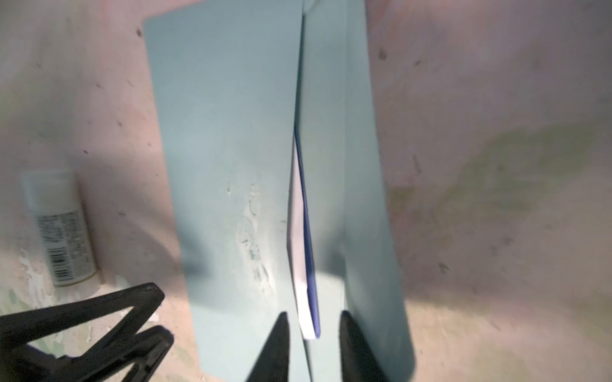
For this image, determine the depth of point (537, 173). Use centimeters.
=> The camera is 7.8 centimeters from point (537, 173).
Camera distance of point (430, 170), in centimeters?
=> Close to 8.9 centimeters.
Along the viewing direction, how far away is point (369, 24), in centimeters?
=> Maybe 8.5 centimeters.
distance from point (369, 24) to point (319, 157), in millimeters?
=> That's roughly 52 millimeters.
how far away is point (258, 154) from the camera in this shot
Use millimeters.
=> 111 millimeters, roughly.
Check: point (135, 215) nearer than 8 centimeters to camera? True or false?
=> False.
